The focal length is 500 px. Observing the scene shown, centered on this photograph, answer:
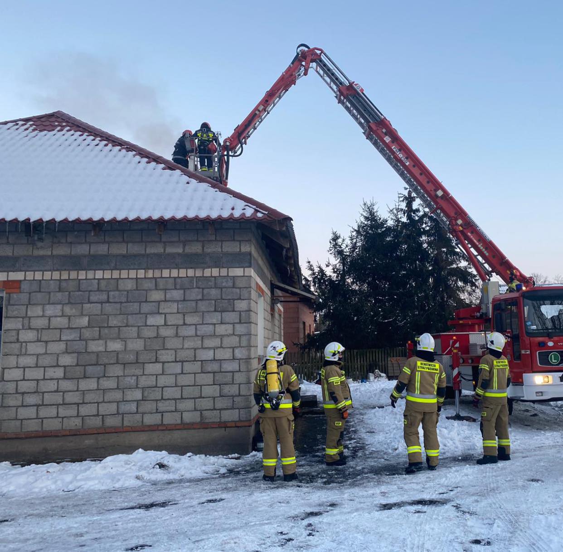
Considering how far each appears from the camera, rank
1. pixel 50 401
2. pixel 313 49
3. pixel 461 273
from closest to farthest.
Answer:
pixel 50 401, pixel 313 49, pixel 461 273

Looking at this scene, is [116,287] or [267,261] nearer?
[116,287]

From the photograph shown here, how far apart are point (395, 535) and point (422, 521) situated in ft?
1.47

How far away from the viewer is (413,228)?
923 inches

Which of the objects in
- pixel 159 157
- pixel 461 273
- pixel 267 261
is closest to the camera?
pixel 159 157

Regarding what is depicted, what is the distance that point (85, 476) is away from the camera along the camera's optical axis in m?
6.83

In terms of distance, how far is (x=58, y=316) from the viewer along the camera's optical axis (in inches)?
323

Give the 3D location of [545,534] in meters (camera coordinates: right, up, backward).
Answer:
(2.25, -2.20, -4.30)

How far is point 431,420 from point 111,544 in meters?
4.25

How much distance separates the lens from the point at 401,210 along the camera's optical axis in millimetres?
24391

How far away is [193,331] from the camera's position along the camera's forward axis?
8289 millimetres

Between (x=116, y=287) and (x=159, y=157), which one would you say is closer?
(x=116, y=287)

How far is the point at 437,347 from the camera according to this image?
1238 centimetres

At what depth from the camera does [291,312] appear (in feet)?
87.6

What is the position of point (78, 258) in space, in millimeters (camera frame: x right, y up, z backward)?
(-3350, 288, -8328)

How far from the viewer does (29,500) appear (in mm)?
6105

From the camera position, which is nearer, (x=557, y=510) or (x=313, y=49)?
(x=557, y=510)

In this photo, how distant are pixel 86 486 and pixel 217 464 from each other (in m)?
1.86

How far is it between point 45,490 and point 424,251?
19.4m

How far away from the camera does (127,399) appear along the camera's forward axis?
807 centimetres

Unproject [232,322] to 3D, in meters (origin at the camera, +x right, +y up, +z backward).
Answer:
(-0.81, -0.76, -8.33)

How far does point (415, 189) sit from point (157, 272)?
327 inches

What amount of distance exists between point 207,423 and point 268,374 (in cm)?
207
